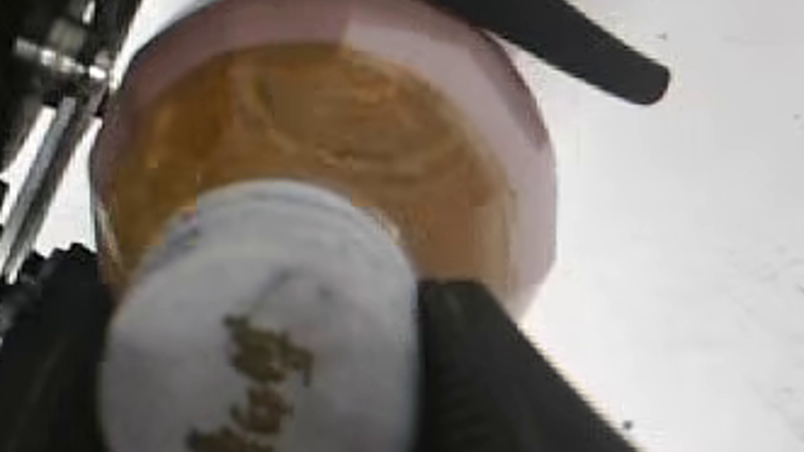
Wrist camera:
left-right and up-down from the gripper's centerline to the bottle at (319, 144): right by 6 mm; up by 15 mm
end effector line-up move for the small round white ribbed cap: left by 1 mm; up by 12 mm
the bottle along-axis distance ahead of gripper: 22 mm
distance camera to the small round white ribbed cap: 102 mm
